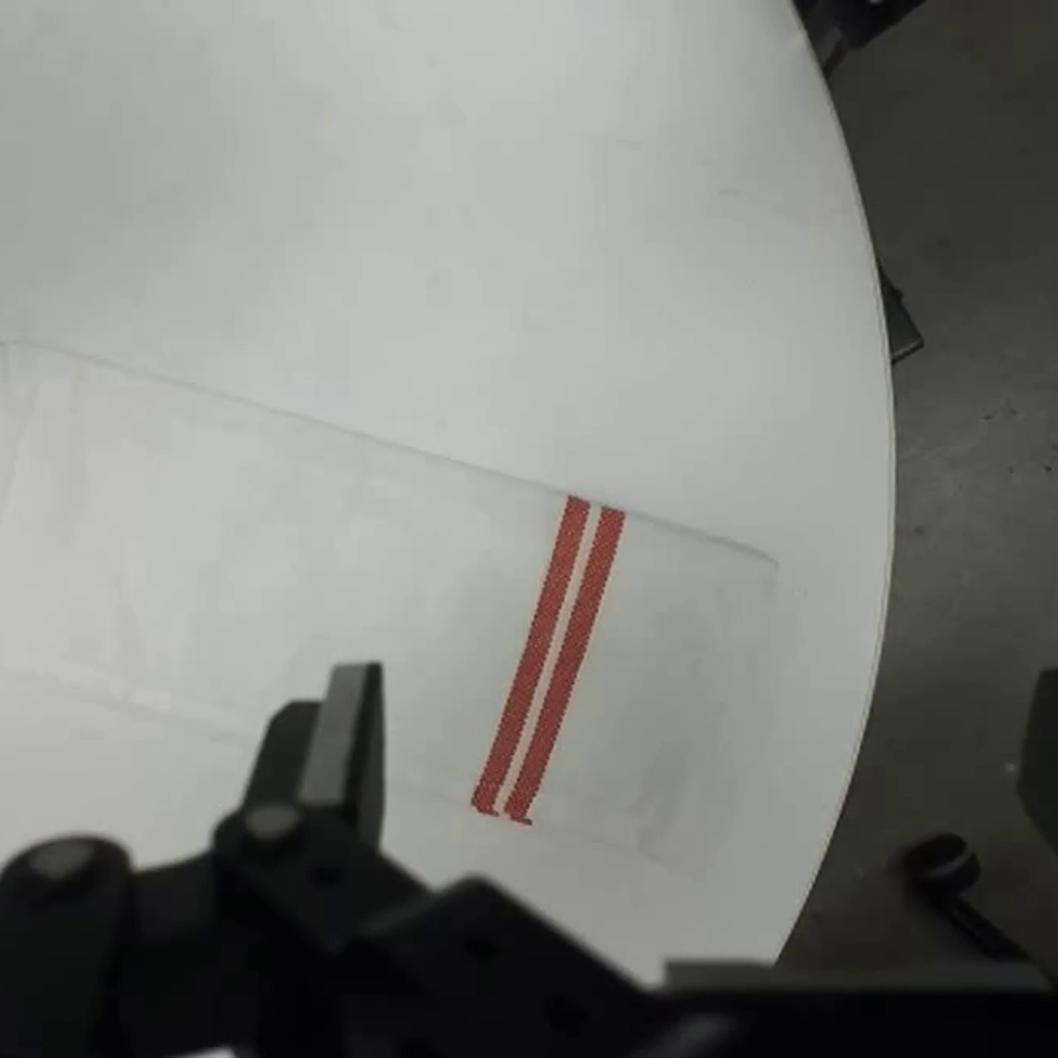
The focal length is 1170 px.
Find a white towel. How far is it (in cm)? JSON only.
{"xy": [63, 521], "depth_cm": 50.4}
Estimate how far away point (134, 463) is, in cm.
49.6
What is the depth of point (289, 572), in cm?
49.7
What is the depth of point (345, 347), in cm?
48.2
